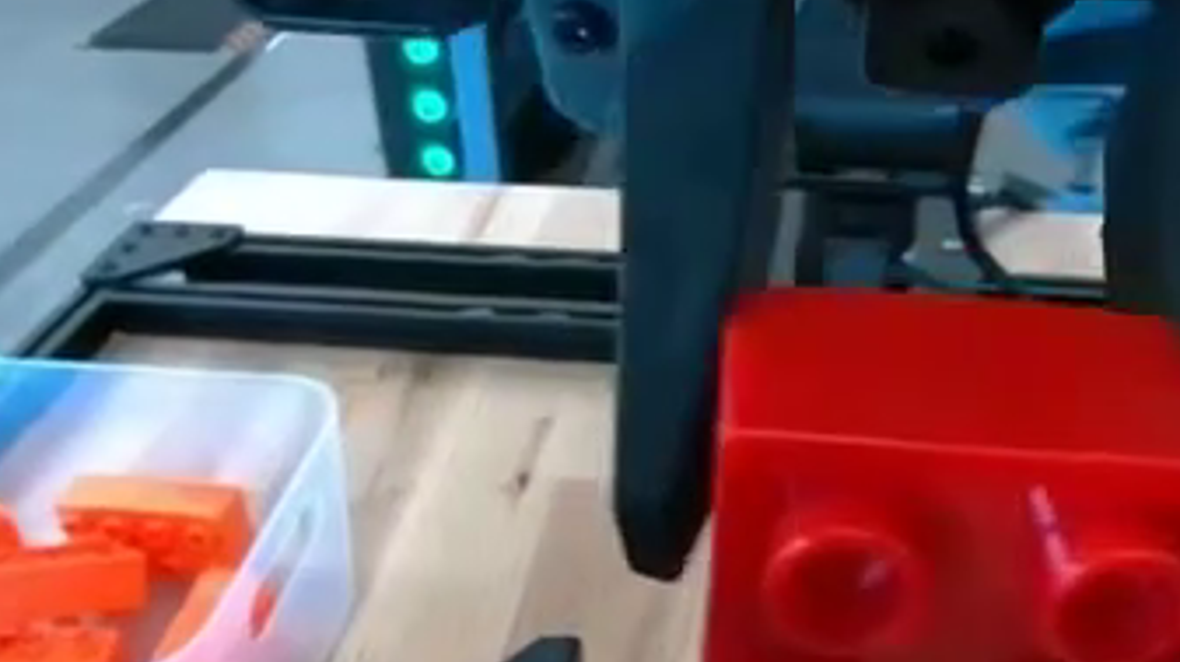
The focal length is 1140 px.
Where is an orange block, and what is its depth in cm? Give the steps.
Pixel: (176, 520)
Endpoints: (151, 563), (157, 479)
Apparent size = √((157 - 151)² + (563 - 479)²) = 84 px
Actual size ≈ 3.1 cm
Distance = focal length · actual size / apparent size = 1140 · 3.1 / 84 = 42.1 cm
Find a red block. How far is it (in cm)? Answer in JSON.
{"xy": [985, 502], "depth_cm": 6.8}
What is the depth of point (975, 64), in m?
0.150
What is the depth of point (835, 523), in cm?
6.7
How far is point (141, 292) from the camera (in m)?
0.558
